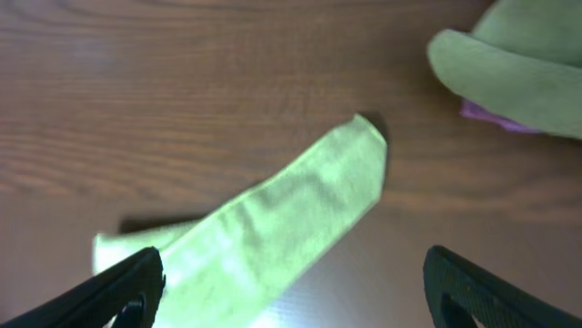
[request] If you cut the photo in half but wanted to keep the purple cloth located at (x=474, y=112), which half would you keep, left or right?
[reply] right
[request] With x growing to the right, is centre_x minus the purple cloth located at (x=474, y=112)'s x greater than zero?
[reply] no
